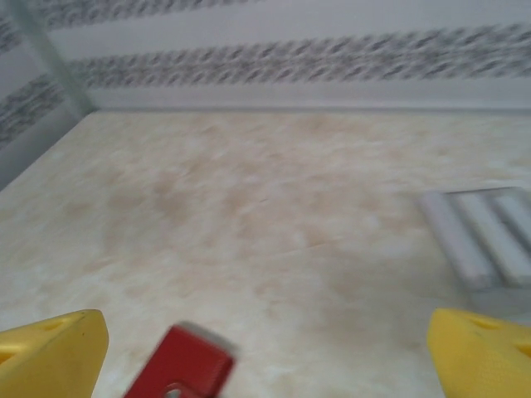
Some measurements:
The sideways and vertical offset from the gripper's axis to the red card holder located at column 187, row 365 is 7.1 centimetres to the left and 18.8 centimetres down.
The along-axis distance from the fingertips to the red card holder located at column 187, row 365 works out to 13.2 centimetres.
